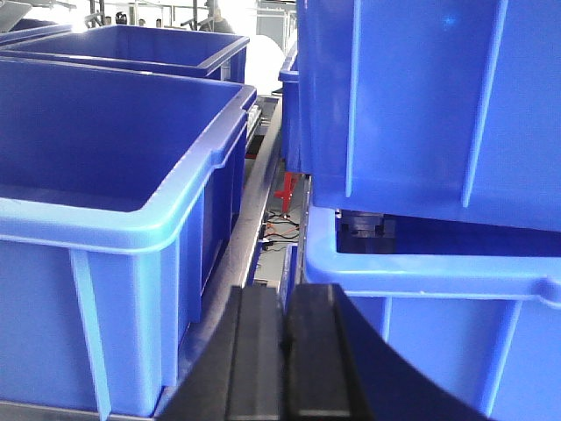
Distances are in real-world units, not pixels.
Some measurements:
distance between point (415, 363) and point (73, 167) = 477 millimeters
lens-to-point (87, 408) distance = 274 millimeters
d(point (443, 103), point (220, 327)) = 191 millimeters
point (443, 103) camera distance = 234 millimeters
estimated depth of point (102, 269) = 224 millimeters
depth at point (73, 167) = 555 millimeters
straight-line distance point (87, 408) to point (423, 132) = 264 millimeters
